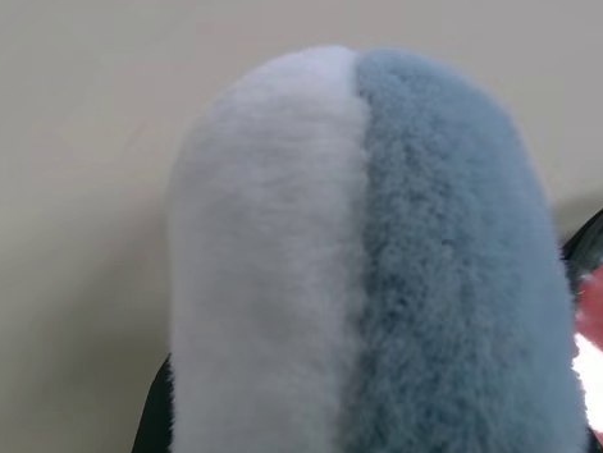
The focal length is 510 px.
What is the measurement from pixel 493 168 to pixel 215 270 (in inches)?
1.69

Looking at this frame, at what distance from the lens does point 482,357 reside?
6.5 centimetres

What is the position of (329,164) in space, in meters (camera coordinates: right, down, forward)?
(0.004, -0.009, 0.072)

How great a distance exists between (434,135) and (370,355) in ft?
0.106

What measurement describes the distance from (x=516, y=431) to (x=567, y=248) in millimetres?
114

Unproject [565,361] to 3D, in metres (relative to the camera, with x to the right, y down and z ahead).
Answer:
(0.036, 0.018, 0.070)

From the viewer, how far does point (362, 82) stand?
7.7 centimetres

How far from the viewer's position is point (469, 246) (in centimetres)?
6.9

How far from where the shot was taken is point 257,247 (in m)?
0.072

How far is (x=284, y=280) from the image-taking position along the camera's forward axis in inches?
2.70

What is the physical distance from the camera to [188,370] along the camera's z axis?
0.237ft

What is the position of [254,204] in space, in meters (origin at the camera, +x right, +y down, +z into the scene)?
(-0.007, -0.003, 0.075)

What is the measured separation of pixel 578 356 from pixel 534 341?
96mm

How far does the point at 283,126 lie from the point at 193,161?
0.060 feet

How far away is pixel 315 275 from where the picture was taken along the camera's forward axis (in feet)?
0.222

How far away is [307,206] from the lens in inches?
2.81

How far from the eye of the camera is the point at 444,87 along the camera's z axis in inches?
3.07

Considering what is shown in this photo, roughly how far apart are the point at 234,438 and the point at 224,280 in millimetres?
21
